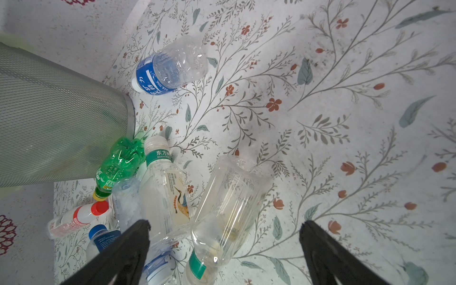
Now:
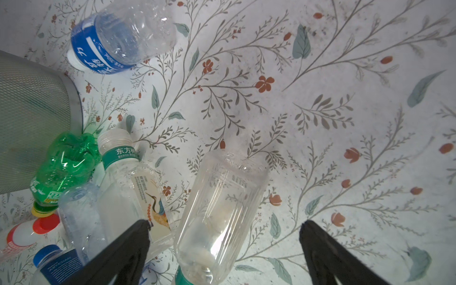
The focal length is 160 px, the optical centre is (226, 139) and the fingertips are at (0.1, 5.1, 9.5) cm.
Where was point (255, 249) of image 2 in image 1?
[259, 248]
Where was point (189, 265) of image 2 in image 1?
[202, 253]
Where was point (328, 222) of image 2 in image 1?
[325, 228]
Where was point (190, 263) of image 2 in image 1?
[203, 251]
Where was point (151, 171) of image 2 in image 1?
[180, 171]
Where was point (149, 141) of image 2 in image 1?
[181, 148]
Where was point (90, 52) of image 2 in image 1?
[147, 80]
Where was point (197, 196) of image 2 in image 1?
[209, 193]
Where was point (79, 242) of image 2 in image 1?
[122, 222]
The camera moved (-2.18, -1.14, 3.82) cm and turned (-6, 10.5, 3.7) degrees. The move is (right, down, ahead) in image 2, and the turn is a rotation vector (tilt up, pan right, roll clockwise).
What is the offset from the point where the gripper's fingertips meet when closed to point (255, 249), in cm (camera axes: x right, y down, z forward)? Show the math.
Same point in image 1: (259, 248)
Lens distortion: small
Without the rotation = (259, 248) rotated by (6, -10.5, -3.7) degrees = (234, 222)
Disparity in y = 222 - 249 = -27 px
Pixels from centre = 222 - 139 = 83 px
Depth = (focal length · move down - pixels from centre · move ahead) / disparity = (160 · (-1.14) - 83 · 3.82) / (-27) = (-182.4 - 317.06) / (-27) = -499.46 / (-27) = 18.5 cm
Right of the camera ≈ 3.4 cm
Down from the camera ≈ 11.9 cm
From the fingertips = (right, down, depth) - fingertips = (3.4, 11.9, 18.5) - (0.1, 5.1, 9.5) = (3.3, 6.8, 9.0) cm
Between the fingers? no
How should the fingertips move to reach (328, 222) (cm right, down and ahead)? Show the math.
Same point in image 1: (325, 228)
Lens distortion: small
Without the rotation = (325, 228) rotated by (6, -10.5, -3.7) degrees = (289, 196)
Disparity in x = 289 - 328 = -39 px
Pixels from centre = 289 - 226 = 63 px
Depth = (focal length · move right - pixels from centre · move ahead) / disparity = (160 · (-2.18) - 63 · 3.82) / (-39) = (-348.8 - 240.66) / (-39) = -589.46 / (-39) = 15.1 cm
Right of the camera ≈ 9.7 cm
Down from the camera ≈ 7.3 cm
From the fingertips = (right, down, depth) - fingertips = (9.7, 7.3, 15.1) - (0.1, 5.1, 9.5) = (9.6, 2.2, 5.6) cm
Between the fingers? no
